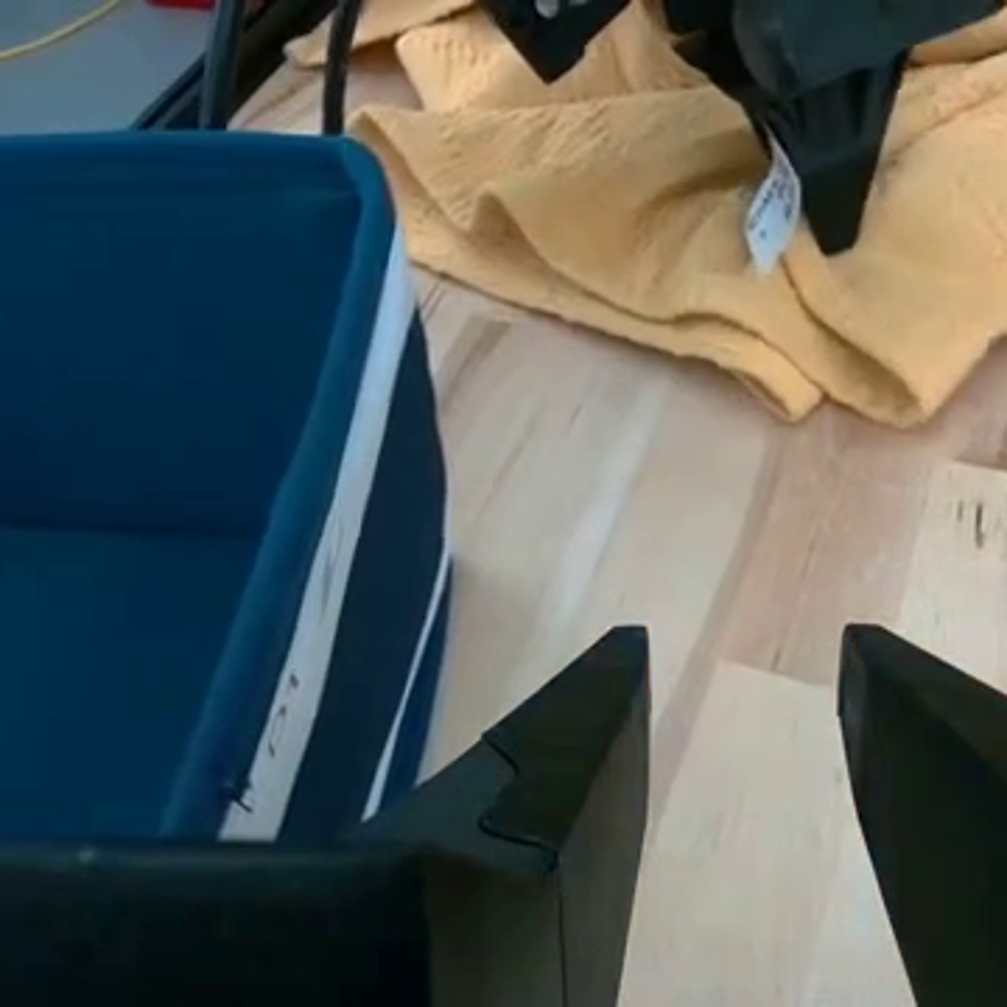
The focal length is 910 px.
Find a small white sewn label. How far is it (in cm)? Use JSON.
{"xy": [776, 208], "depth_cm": 29.3}
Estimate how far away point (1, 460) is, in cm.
28.3
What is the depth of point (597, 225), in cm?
34.1
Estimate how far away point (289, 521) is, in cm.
14.4
